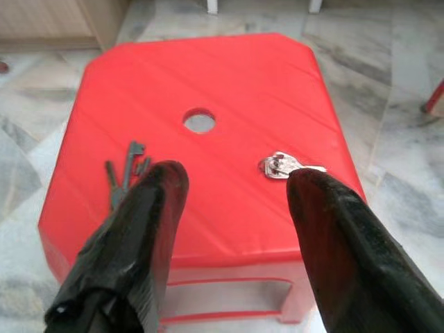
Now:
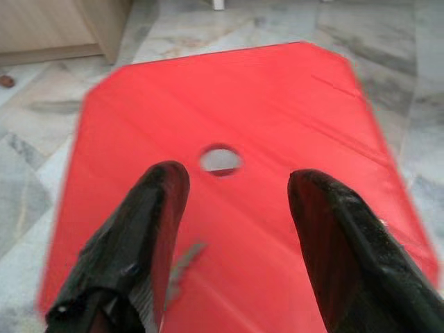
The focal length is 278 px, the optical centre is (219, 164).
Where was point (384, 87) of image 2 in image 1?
[361, 92]
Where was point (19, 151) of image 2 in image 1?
[10, 134]
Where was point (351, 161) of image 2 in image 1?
[306, 125]
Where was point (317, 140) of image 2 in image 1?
[280, 108]
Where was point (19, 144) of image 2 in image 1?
[10, 127]
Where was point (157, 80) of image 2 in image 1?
[150, 56]
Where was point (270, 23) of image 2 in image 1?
[260, 29]
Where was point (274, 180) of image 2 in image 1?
[242, 136]
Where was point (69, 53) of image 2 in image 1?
[66, 44]
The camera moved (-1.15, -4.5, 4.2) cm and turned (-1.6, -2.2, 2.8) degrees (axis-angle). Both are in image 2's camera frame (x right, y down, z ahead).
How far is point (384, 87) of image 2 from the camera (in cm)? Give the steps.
Match in image 1: (361, 92)
Lens distortion: small
Corrected for the turn = (361, 92) rotated by (1.6, 2.2, -2.8) degrees = (372, 75)
Parallax in x = 372 − 384 = -12 px
Pixels from centre = 372 − 219 = 153 px
Depth = (focal length × move right − pixels from centre × move ahead) ÷ parallax = (278 × (-1.15) − 153 × 4.2) ÷ (-12) = (-319.7 − 642.6) ÷ (-12) = -962.3 ÷ (-12) = 80.2 cm
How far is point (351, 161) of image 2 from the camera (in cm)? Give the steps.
Match in image 1: (306, 125)
Lens distortion: small
Corrected for the turn = (306, 125) rotated by (1.6, 2.2, -2.8) degrees = (316, 112)
Parallax in y = 112 − 161 = -49 px
Pixels from centre = 112 − 164 = -52 px
Depth = (focal length × move down − pixels from centre × move ahead) ÷ parallax = (278 × (-4.5) − (-52) × 4.2) ÷ (-49) = (-1251 − (-218.4)) ÷ (-49) = -1032.6 ÷ (-49) = 21.1 cm
